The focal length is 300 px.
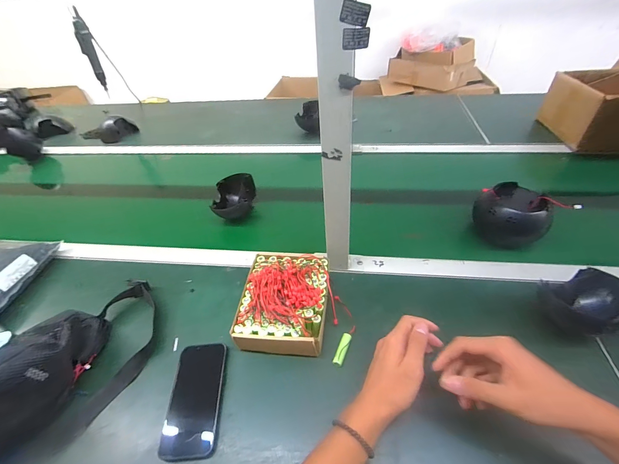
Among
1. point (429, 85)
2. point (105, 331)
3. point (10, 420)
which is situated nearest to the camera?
point (10, 420)

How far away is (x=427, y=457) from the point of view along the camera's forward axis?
0.370m

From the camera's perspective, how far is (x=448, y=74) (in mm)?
1680

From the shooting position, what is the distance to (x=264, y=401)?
16.41 inches

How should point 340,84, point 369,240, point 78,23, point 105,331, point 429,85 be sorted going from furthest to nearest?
1. point 429,85
2. point 78,23
3. point 369,240
4. point 105,331
5. point 340,84

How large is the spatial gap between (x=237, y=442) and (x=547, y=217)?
0.621m

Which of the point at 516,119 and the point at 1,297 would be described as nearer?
the point at 1,297

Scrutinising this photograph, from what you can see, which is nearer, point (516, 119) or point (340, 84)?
point (340, 84)

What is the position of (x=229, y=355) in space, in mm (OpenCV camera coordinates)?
(-125, 194, 470)

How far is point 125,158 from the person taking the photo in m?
1.172

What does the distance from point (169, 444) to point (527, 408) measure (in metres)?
0.425

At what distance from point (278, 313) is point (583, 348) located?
17.51 inches

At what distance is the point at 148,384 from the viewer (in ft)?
1.492

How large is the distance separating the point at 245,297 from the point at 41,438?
321 mm

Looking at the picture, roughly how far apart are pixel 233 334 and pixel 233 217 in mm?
288

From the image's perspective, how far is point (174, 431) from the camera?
40.1 cm

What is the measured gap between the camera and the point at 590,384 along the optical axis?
432 millimetres

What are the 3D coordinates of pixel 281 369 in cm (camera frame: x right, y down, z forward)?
(-4.1, 20.1, 43.9)

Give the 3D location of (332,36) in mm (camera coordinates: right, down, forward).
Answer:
(24, -204, 312)

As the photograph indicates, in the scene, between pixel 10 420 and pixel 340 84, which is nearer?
pixel 340 84

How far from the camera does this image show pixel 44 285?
60.2 cm

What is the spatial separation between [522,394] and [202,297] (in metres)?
0.488

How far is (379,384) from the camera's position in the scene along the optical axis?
36.8cm
